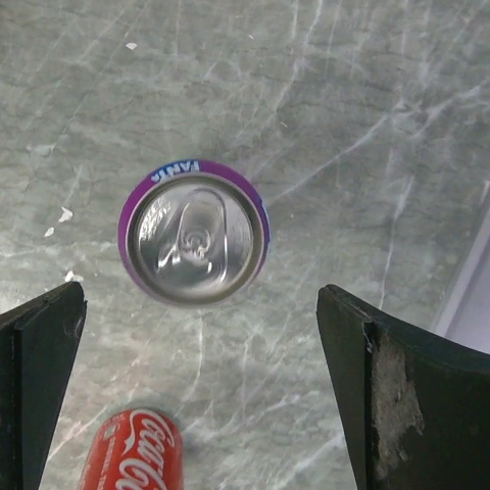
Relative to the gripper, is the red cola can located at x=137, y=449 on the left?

Yes

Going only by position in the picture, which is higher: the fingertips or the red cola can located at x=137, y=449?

The fingertips

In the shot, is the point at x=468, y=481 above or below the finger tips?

Below

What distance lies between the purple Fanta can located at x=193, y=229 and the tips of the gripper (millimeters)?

24 mm

